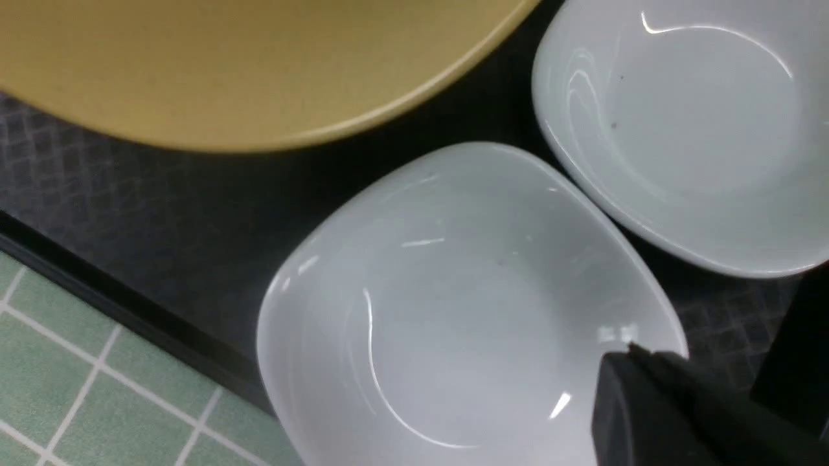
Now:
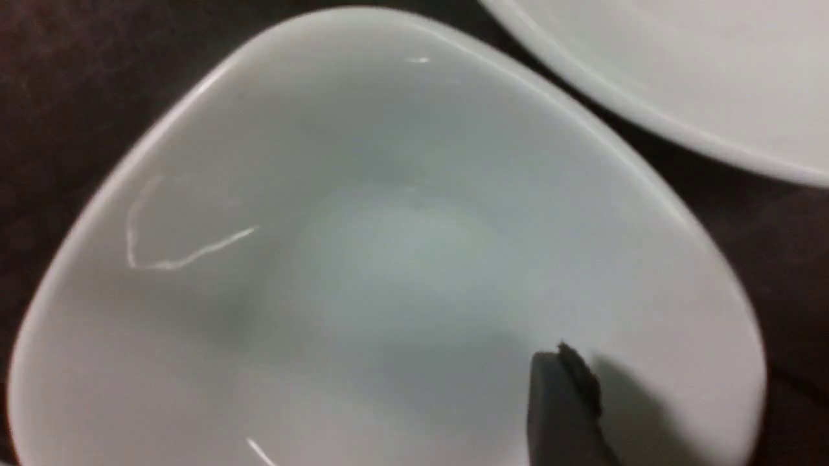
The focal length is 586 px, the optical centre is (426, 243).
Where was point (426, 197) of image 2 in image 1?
[505, 250]
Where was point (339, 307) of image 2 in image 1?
[440, 308]
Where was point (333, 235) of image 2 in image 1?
[445, 264]
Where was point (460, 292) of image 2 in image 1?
[516, 310]
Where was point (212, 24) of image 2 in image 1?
[393, 140]
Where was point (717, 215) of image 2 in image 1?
[671, 291]
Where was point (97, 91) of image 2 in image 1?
[317, 164]
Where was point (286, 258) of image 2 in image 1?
[415, 273]
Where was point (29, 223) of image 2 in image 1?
[253, 232]
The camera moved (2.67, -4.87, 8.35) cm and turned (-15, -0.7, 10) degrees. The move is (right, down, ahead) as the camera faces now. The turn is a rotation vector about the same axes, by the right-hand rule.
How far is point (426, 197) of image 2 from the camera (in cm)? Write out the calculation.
Same point in image 1: (505, 250)
Lens distortion: small
With the camera's turn undone = (505, 250) rotated by (15, 0.7, -10) degrees = (501, 79)
Parallax in y = 79 − 197 = -118 px
Pixels from centre = 79 − 243 = -164 px
Depth = (focal length × move down − pixels from centre × move ahead) / parallax = (586 × (-4.87) − (-164) × 8.35) / (-118) = (-2853.82 − (-1369.4)) / (-118) = -1484.42 / (-118) = 12.6 cm
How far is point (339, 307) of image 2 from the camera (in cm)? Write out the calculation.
Same point in image 1: (440, 308)
Lens distortion: small
With the camera's turn undone = (440, 308) rotated by (15, 0.7, -10) degrees = (445, 150)
Parallax in y = 150 − 307 = -157 px
Pixels from centre = 150 − 243 = -93 px
Depth = (focal length × move down − pixels from centre × move ahead) / parallax = (586 × (-4.87) − (-93) × 8.35) / (-157) = (-2853.82 − (-776.55)) / (-157) = -2077.27 / (-157) = 13.2 cm
